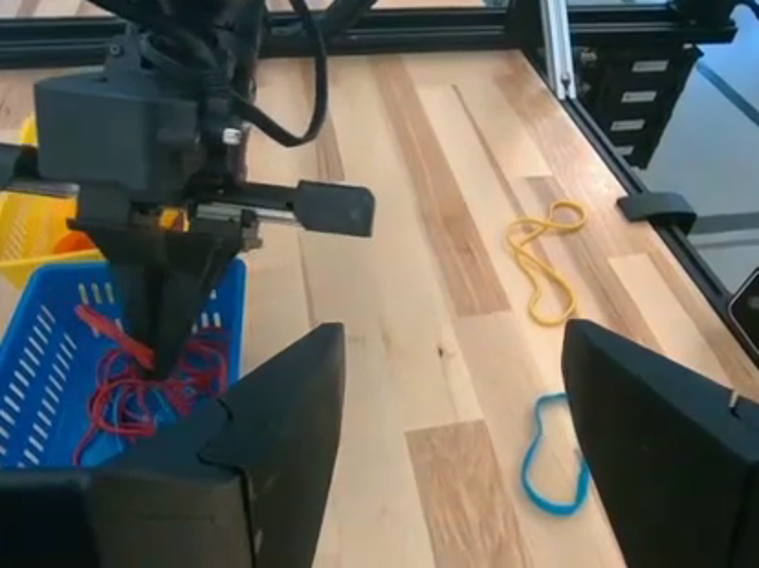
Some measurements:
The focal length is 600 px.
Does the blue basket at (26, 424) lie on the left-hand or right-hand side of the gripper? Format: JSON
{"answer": "left"}

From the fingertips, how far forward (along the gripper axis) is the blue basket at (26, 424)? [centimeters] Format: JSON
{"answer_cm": 14.3}

